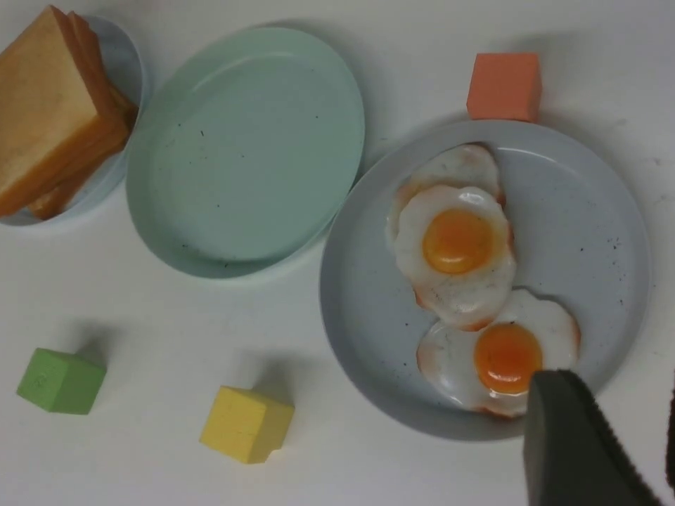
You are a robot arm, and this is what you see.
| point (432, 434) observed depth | 13 inches |
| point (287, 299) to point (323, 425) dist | 3 inches |
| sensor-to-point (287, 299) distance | 17 inches |
